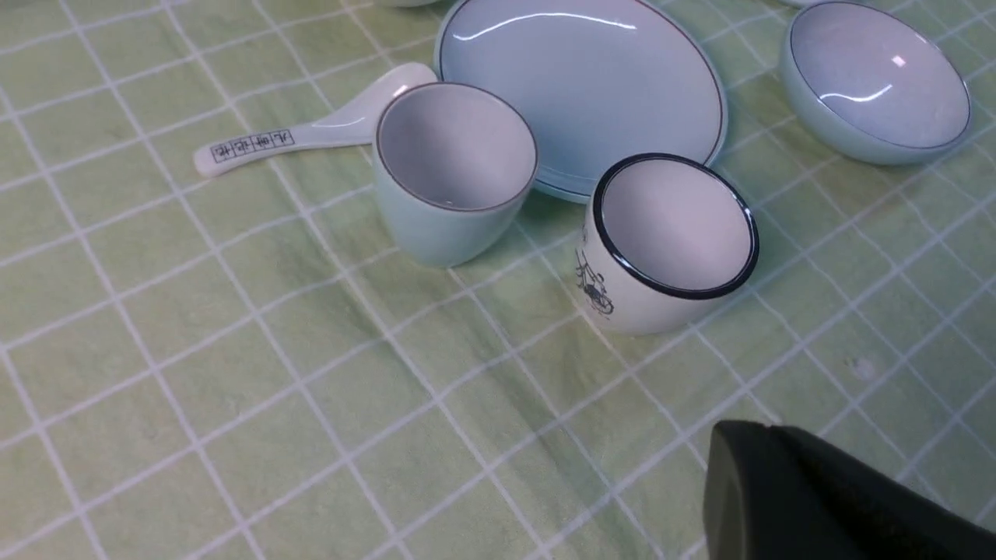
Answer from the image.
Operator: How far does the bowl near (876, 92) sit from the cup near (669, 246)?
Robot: The estimated distance from the bowl near (876, 92) to the cup near (669, 246) is 25.7 centimeters.
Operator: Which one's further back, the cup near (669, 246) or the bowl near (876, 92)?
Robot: Of the cup near (669, 246) and the bowl near (876, 92), the more remote from the camera is the bowl.
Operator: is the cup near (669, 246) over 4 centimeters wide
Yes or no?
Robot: yes
